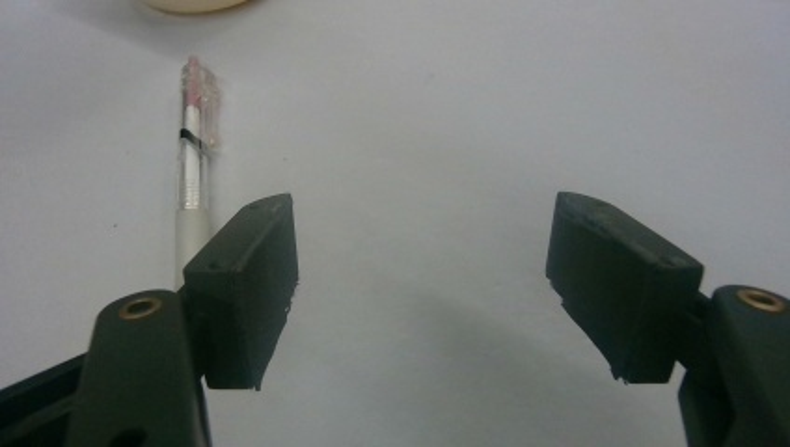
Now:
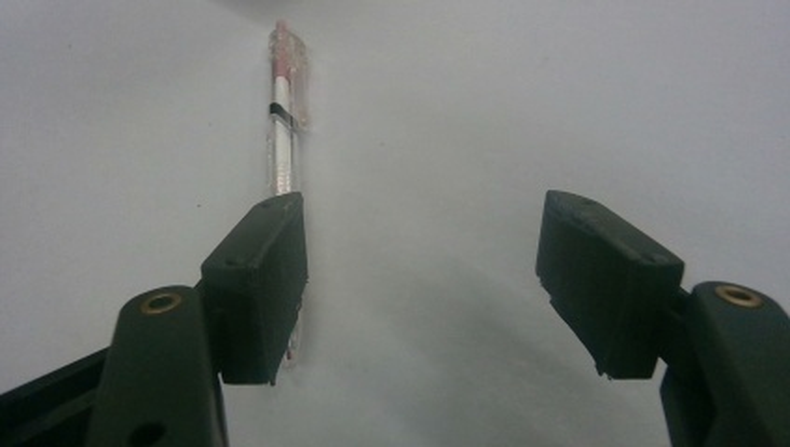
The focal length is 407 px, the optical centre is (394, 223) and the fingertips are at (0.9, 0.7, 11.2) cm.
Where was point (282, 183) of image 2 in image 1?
[189, 198]
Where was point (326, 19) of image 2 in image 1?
[237, 52]
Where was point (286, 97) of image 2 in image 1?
[196, 123]
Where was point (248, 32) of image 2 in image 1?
[164, 67]
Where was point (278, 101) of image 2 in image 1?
[188, 127]
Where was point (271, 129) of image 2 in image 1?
[180, 152]
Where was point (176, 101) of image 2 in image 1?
[94, 133]
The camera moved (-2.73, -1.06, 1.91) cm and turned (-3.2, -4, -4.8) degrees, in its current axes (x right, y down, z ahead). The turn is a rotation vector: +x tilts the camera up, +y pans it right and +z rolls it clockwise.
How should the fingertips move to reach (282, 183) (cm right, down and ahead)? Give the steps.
Same point in image 1: (189, 198)
Lens distortion: small
Corrected for the turn = (189, 198) rotated by (3.2, 4, 4.8) degrees = (226, 161)
Disparity in x = 226 - 282 = -56 px
Pixels from centre = 226 - 394 = -168 px
Depth = (focal length * move right - pixels from centre * move ahead) / disparity = (407 * (-2.73) - (-168) * 1.91) / (-56) = (-1111.11 - (-320.88)) / (-56) = -790.23 / (-56) = 14.1 cm
Right of the camera = (x - centre x) * depth / focal length = (282 - 394) * 14.1 / 407 = -3.9 cm
Down from the camera = (y - centre y) * depth / focal length = (183 - 223) * 14.1 / 407 = -1.4 cm
Offset = (right, down, depth) - fingertips = (-3.9, -1.4, 14.1) - (0.9, 0.7, 11.2) = (-4.8, -2.1, 2.9) cm
Is that point where the fingertips would close? no
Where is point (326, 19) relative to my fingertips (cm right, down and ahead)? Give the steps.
Same point in image 1: (237, 52)
Lens distortion: small
Corrected for the turn = (237, 52) rotated by (3.2, 4, 4.8) degrees = (281, 17)
Disparity in x = 281 - 326 = -45 px
Pixels from centre = 281 - 394 = -113 px
Depth = (focal length * move right - pixels from centre * move ahead) / disparity = (407 * (-2.73) - (-113) * 1.91) / (-45) = (-1111.11 - (-215.83)) / (-45) = -895.28 / (-45) = 19.9 cm
Right of the camera = (x - centre x) * depth / focal length = (326 - 394) * 19.9 / 407 = -3.3 cm
Down from the camera = (y - centre y) * depth / focal length = (19 - 223) * 19.9 / 407 = -10.0 cm
Offset = (right, down, depth) - fingertips = (-3.3, -10.0, 19.9) - (0.9, 0.7, 11.2) = (-4.2, -10.7, 8.7) cm
Is that point where the fingertips would close? no
